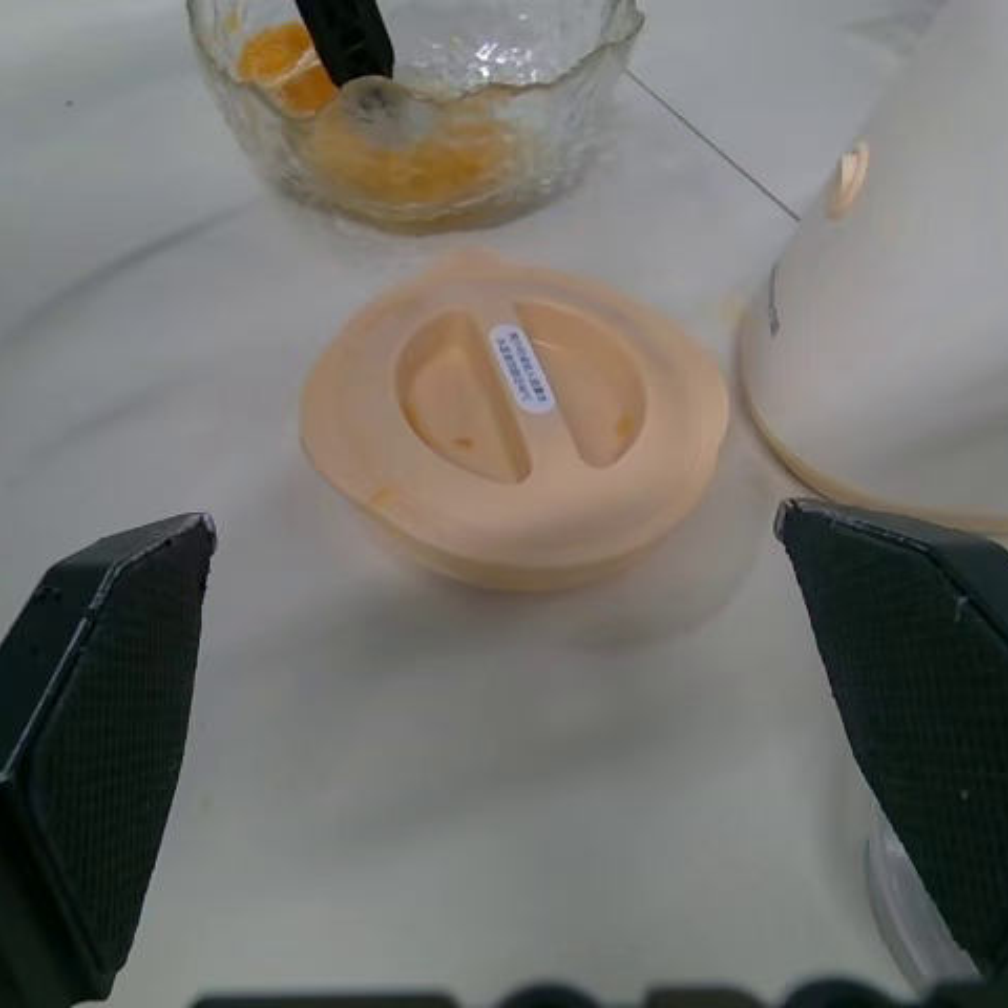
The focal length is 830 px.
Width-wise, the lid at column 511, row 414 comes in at 5 inches.
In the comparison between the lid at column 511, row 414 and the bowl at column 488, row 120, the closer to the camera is the lid.
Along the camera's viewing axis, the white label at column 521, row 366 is 11 inches out.
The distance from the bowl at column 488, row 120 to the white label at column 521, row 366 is 4 inches.
